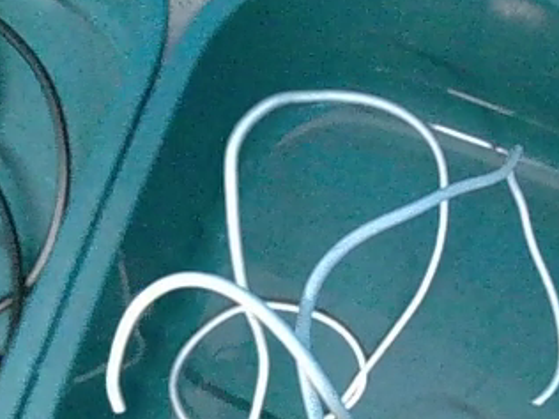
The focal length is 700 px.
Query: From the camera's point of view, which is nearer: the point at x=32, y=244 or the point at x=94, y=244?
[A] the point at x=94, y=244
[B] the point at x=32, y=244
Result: A
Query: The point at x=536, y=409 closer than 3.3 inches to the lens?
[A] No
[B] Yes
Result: A
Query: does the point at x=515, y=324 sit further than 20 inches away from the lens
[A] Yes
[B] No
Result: B
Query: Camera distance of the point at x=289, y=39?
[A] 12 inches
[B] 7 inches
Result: B
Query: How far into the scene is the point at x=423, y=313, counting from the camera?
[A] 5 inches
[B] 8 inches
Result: B
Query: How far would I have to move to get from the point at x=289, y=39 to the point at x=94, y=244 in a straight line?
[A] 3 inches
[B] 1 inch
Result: A
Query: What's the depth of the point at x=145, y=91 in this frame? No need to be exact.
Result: 6 inches.
